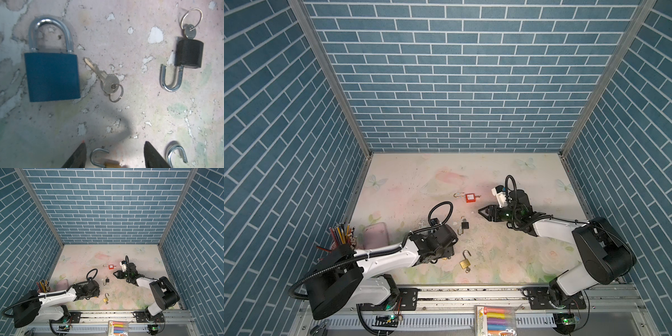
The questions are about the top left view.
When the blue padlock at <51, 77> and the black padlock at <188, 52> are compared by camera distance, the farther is the black padlock.
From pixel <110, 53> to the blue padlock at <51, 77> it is 6 cm.
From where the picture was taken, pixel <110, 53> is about 10 cm away.
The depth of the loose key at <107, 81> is 10 cm.
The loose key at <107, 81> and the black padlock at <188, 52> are 10 cm apart.
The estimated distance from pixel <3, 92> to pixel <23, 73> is 2 cm.
